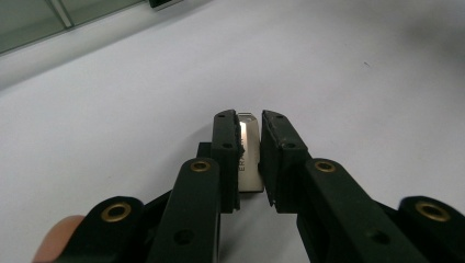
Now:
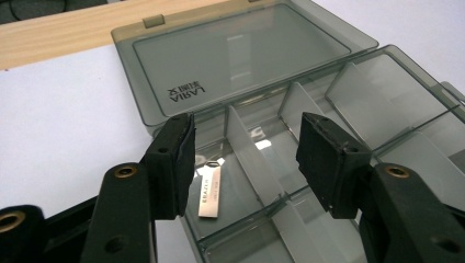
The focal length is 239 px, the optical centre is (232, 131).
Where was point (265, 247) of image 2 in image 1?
out of view
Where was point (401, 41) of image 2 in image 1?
out of view
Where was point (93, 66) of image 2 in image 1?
out of view
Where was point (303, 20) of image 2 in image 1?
out of view
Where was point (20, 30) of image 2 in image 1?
out of view
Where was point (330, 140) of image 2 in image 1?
on the gripper
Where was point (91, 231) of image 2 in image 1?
on the gripper
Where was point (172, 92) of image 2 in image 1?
out of view
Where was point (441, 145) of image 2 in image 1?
out of view
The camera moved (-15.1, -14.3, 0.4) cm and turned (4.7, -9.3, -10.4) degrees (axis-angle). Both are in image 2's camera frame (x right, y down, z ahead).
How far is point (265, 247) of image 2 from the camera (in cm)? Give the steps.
Match in image 1: out of view, so can't triangulate
Estimated depth ≈ 14.5 cm
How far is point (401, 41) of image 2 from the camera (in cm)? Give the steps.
Match in image 1: out of view, so can't triangulate
Estimated depth ≈ 25.6 cm
